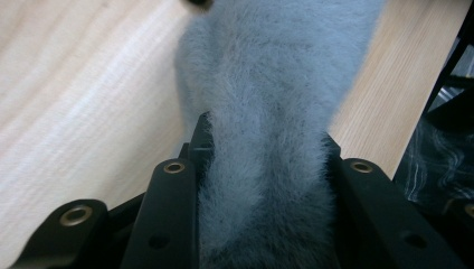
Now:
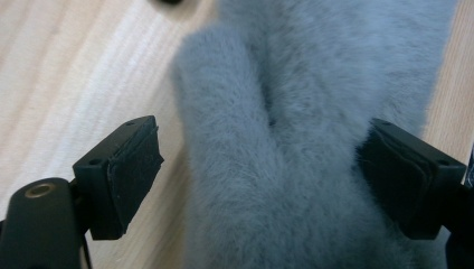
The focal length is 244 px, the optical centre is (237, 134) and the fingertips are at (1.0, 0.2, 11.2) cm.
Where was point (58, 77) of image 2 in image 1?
[100, 38]
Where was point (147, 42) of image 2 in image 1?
[171, 27]
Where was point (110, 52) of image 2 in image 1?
[143, 29]
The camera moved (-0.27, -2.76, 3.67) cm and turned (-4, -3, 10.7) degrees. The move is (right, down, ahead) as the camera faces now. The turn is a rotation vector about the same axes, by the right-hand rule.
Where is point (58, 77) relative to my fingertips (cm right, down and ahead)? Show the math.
Match in image 1: (100, 38)
Lens distortion: small
Without the rotation = (100, 38) rotated by (4, 3, -10.7) degrees = (96, 47)
Parallax in x = 96 − 58 = 38 px
Pixels from centre = 96 − 237 = -141 px
Depth = (focal length × move right − pixels from centre × move ahead) / parallax = (244 × (-0.27) − (-141) × 3.67) / 38 = (-65.88 − (-517.47)) / 38 = 451.59 / 38 = 11.9 cm
Right of the camera = (x − centre x) × depth / focal length = (58 − 237) × 11.9 / 244 = -8.7 cm
Down from the camera = (y − centre y) × depth / focal length = (77 − 134) × 11.9 / 244 = -2.8 cm
From the fingertips = (right, down, depth) − fingertips = (-8.7, -2.8, 11.9) − (1.0, 0.2, 11.2) = (-9.7, -3.0, 0.7) cm
Is that point where the fingertips would close? no
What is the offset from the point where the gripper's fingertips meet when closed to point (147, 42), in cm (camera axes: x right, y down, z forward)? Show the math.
Match in image 1: (171, 27)
Lens distortion: small
Without the rotation = (171, 27) rotated by (4, 3, -10.7) degrees = (162, 21)
Parallax in y = 21 − 42 = -21 px
Pixels from centre = 21 − 134 = -113 px
Depth = (focal length × move down − pixels from centre × move ahead) / parallax = (244 × (-2.76) − (-113) × 3.67) / (-21) = (-673.44 − (-414.71)) / (-21) = -258.73 / (-21) = 12.3 cm
Right of the camera = (x − centre x) × depth / focal length = (147 − 237) × 12.3 / 244 = -4.5 cm
Down from the camera = (y − centre y) × depth / focal length = (42 − 134) × 12.3 / 244 = -4.6 cm
From the fingertips = (right, down, depth) − fingertips = (-4.5, -4.6, 12.3) − (1.0, 0.2, 11.2) = (-5.5, -4.8, 1.1) cm
Is that point where the fingertips would close? no
